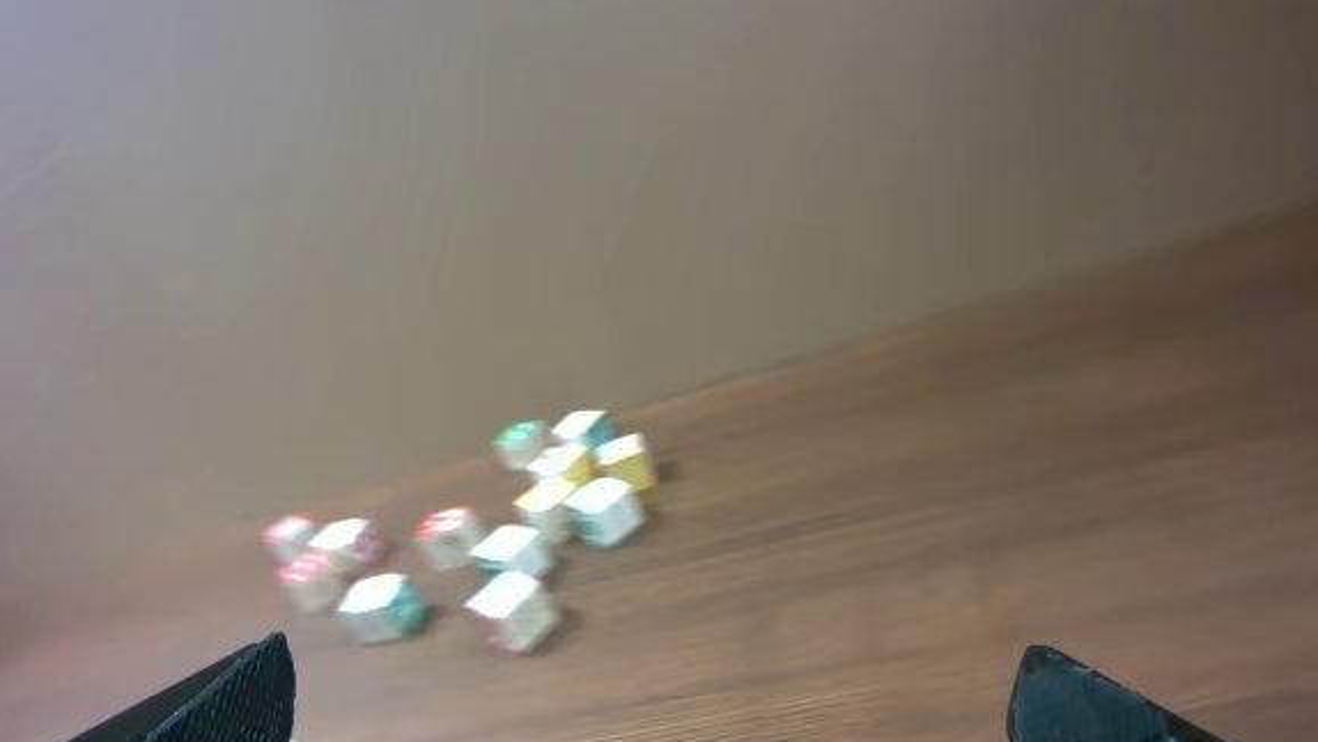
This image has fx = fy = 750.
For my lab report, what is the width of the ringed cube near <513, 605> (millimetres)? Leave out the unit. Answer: 40
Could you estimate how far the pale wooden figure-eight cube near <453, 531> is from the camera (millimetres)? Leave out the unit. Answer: 507
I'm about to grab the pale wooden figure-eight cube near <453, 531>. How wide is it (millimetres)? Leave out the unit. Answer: 43
